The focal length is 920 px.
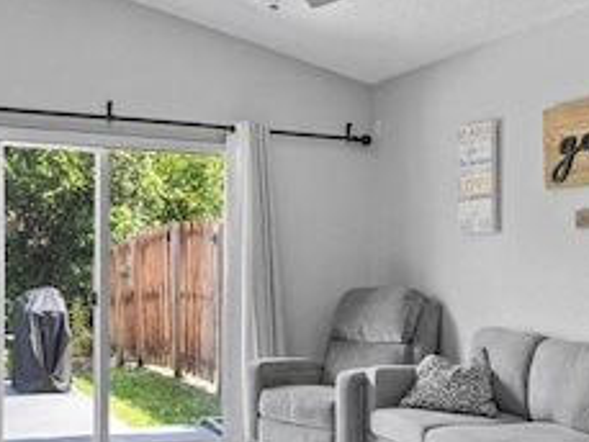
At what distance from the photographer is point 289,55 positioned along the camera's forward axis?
20.8ft

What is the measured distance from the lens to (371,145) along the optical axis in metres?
6.60

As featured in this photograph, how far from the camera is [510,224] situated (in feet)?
17.1

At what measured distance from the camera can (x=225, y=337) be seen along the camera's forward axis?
6.12 m

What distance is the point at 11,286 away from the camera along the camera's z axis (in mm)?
5708

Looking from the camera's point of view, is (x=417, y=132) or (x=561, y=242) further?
(x=417, y=132)

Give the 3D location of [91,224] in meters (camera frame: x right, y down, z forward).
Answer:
(-1.32, 0.03, 5.93)

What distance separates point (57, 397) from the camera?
19.4ft

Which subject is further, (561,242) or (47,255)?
(47,255)

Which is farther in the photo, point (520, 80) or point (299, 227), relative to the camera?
point (299, 227)

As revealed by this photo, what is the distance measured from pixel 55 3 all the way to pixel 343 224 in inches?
95.3

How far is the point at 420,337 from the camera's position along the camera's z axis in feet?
18.7

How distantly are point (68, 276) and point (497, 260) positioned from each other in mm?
2673

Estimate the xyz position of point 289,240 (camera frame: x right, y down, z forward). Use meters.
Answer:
(-0.04, 0.14, 6.32)

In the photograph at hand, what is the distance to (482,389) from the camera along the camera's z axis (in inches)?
189

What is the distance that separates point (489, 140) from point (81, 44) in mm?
2575

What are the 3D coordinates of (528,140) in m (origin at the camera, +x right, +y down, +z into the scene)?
(1.27, -0.44, 5.11)

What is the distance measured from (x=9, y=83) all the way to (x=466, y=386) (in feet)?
10.6

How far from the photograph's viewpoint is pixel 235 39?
6217 millimetres

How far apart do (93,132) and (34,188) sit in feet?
1.72

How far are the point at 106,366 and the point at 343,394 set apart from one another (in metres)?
1.67
